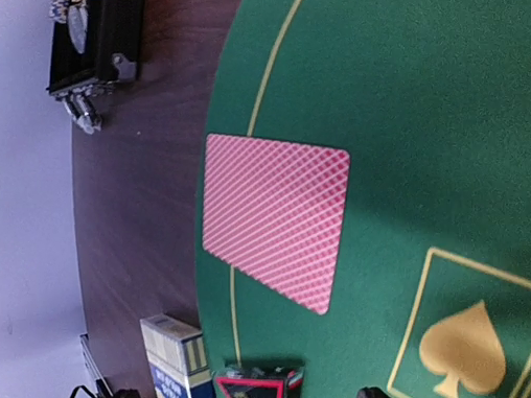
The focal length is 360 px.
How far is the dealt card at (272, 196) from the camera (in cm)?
16.1
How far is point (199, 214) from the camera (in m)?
0.20
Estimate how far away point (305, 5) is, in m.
0.12
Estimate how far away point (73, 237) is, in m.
0.54
